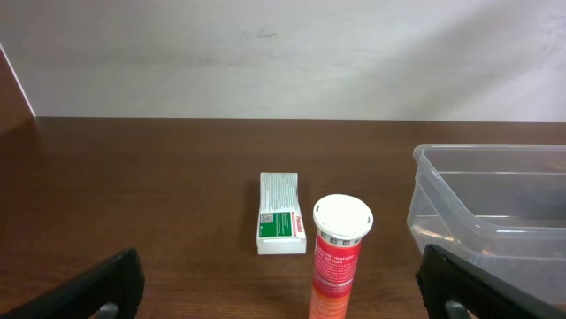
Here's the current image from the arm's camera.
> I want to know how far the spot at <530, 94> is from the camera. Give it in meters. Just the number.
0.594
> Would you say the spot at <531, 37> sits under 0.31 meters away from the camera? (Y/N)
N
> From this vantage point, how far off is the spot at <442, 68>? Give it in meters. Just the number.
0.569
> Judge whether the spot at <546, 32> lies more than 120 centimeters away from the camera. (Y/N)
N
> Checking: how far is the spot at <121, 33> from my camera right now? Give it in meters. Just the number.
0.541
